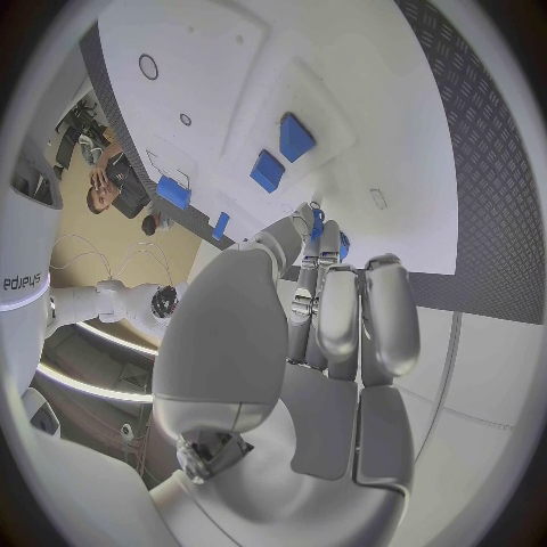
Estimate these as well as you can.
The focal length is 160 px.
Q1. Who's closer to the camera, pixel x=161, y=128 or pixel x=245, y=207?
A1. Pixel x=161, y=128.

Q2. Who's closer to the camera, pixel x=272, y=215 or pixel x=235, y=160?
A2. Pixel x=235, y=160.

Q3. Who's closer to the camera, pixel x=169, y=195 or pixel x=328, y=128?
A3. Pixel x=328, y=128.

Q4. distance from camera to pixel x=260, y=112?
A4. 7.7 centimetres.

